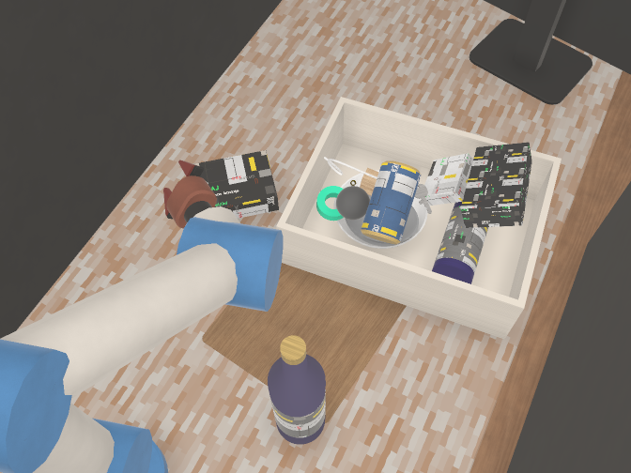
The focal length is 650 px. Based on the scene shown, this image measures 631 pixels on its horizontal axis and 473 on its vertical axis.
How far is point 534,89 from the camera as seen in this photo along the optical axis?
1.340m

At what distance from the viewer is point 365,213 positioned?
1074mm

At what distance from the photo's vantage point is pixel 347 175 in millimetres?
1239

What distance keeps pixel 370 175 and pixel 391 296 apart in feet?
0.683

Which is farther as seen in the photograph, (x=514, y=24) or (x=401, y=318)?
(x=514, y=24)

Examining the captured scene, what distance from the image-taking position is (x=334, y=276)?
3.648ft

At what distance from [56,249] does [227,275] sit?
61.9 cm

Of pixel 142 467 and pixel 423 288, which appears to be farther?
pixel 423 288

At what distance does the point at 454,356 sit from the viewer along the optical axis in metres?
1.054

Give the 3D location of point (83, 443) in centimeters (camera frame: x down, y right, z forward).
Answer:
(22.4, -25.2, 69.9)

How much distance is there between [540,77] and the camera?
4.453 ft

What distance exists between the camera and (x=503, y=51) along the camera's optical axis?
1.398 m

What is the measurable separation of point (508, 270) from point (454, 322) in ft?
0.463

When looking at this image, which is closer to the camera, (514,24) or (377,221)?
(377,221)

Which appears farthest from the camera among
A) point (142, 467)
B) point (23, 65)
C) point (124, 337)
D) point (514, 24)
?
point (514, 24)

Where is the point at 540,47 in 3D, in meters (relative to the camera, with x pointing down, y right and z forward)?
(-0.382, 0.454, 1.314)

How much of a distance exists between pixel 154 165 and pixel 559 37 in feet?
2.763

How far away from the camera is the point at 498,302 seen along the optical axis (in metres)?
0.979

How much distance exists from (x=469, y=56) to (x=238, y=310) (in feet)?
2.457

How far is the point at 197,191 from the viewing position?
901mm

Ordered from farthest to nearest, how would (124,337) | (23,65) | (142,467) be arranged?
(23,65) > (142,467) > (124,337)

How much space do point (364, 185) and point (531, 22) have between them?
0.504m

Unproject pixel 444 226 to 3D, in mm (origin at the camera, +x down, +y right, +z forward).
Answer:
(-18, 234, 1178)
